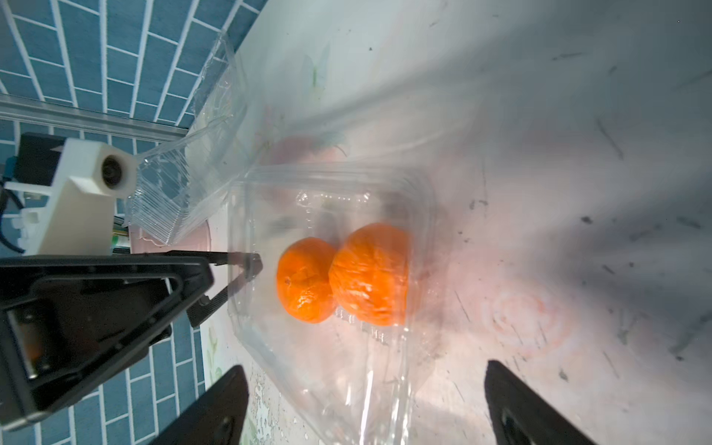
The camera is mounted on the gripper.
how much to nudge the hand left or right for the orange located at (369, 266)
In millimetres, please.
Right 5 mm.
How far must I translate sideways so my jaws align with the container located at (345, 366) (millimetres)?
Left 14 mm.
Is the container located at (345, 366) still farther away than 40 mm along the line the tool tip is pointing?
Yes.
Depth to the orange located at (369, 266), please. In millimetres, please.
144 mm.
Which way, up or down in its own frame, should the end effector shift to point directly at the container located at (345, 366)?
Down.
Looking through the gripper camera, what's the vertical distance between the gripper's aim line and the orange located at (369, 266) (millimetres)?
Up 6 mm.
